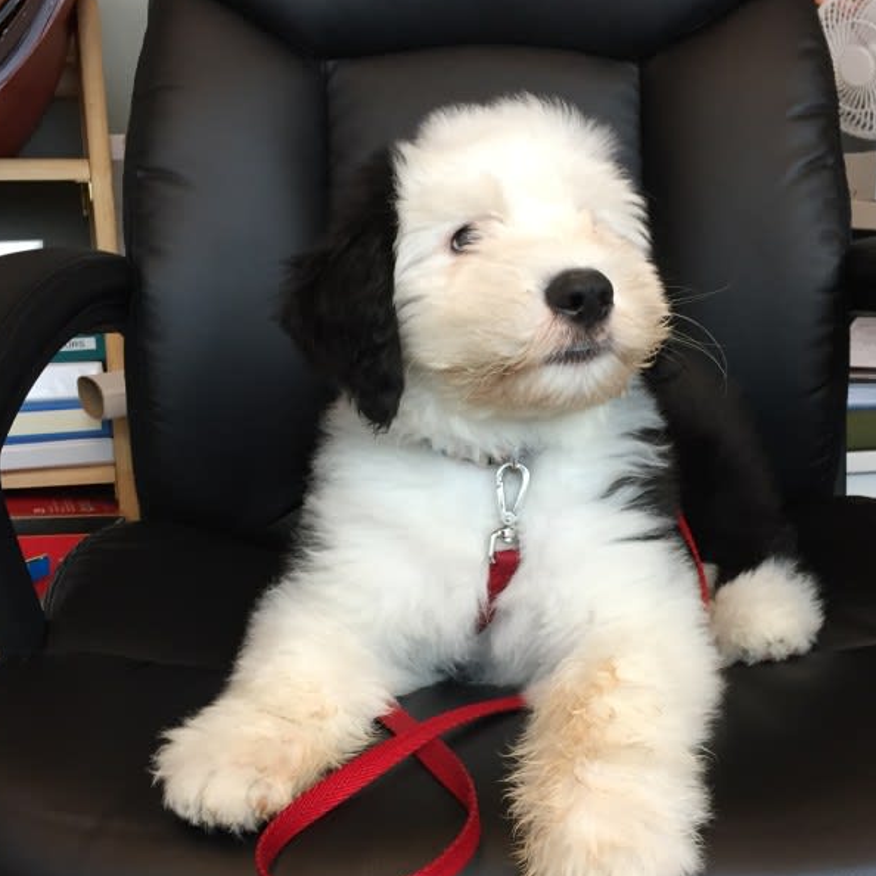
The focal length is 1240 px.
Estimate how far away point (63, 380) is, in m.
2.268
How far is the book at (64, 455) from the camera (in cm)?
222.3
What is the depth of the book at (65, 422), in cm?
223.0
